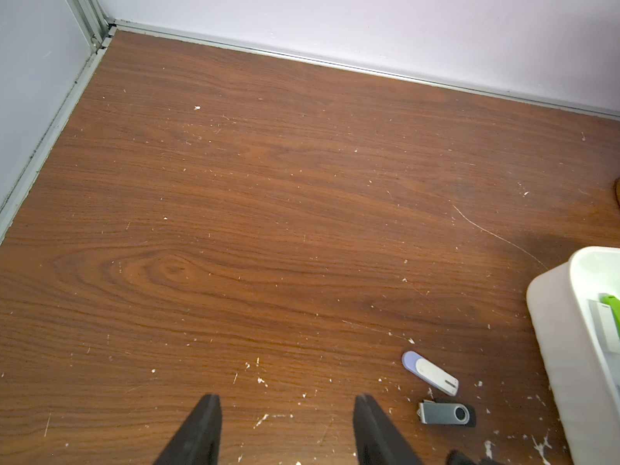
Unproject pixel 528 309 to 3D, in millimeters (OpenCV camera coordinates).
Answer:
(263, 88, 335)

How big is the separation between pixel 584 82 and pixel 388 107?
0.371 meters

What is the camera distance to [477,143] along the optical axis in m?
0.451

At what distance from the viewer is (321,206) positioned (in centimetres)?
34.4

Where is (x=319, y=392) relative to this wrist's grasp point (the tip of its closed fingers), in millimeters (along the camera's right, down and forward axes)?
(16, 93, 160)

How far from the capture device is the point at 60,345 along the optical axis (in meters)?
0.223

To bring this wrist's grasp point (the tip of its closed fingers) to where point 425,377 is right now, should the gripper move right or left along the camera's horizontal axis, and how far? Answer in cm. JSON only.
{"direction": "right", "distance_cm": 12.4}

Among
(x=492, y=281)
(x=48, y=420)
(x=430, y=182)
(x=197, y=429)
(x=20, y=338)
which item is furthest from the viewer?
(x=430, y=182)

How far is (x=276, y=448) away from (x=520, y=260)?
37.0 cm

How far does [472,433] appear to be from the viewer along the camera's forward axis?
263 mm

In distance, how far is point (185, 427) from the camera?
2.73 inches

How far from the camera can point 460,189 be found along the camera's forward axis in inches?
15.81

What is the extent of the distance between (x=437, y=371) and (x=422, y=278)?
0.097m

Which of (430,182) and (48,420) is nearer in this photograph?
(48,420)

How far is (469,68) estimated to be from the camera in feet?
1.673

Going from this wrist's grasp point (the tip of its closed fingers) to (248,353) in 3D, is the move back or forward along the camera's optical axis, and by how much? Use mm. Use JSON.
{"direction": "forward", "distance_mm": 162}

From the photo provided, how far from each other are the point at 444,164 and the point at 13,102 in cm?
59.2

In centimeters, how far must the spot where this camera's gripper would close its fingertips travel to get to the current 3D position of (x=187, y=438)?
3.7

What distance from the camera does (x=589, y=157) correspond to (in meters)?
0.488

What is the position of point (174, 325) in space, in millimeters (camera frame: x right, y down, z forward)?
(-139, 89, 250)

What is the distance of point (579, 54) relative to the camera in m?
0.487

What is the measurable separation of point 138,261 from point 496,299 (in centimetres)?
42.4

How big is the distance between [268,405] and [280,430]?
2.2cm

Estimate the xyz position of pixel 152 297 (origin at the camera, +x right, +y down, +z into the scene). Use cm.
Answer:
(-16.7, 6.4, 25.8)

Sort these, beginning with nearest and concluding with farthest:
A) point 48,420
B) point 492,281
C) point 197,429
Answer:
point 197,429
point 48,420
point 492,281

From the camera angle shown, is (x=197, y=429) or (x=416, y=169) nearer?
(x=197, y=429)

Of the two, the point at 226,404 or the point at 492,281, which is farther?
the point at 492,281
